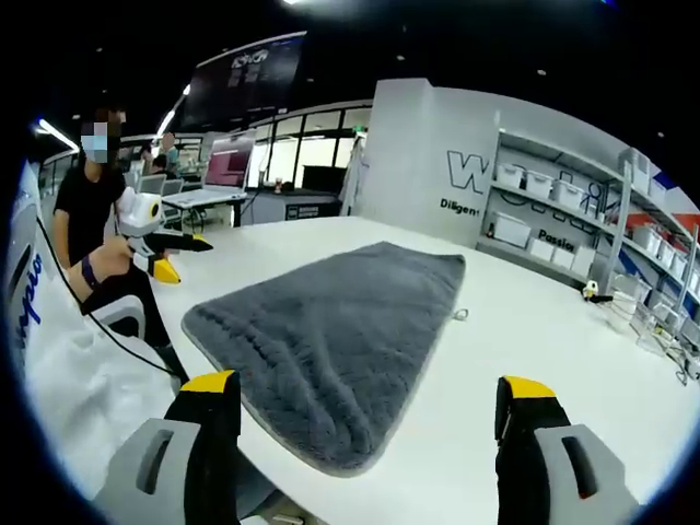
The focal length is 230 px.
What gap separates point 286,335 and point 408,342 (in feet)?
0.560

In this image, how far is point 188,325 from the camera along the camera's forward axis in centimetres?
26.0

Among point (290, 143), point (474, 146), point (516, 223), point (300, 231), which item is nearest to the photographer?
point (300, 231)

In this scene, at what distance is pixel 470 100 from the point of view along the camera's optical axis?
2.071 metres

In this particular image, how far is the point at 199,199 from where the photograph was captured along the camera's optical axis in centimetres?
61.4

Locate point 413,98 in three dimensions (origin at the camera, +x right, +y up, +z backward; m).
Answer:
(0.643, 2.197, -2.271)

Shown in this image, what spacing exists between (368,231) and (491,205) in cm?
205.5

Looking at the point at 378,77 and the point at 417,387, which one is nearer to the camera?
the point at 417,387

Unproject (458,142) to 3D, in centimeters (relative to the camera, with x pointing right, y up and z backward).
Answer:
(116.9, 158.9, -233.4)

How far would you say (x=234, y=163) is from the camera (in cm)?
70.9

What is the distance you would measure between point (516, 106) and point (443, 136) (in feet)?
3.665

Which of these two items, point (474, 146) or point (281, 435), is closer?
point (281, 435)

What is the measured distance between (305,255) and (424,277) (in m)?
0.321

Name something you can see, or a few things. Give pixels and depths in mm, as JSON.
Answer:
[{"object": "small loop tag", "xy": [463, 315], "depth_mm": 428}, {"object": "towel", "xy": [339, 328], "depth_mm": 327}]

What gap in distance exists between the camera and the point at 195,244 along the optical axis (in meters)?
0.349

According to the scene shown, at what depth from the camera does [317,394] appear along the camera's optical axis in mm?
210

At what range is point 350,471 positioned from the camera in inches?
5.51

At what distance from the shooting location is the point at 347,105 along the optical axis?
131.20 inches
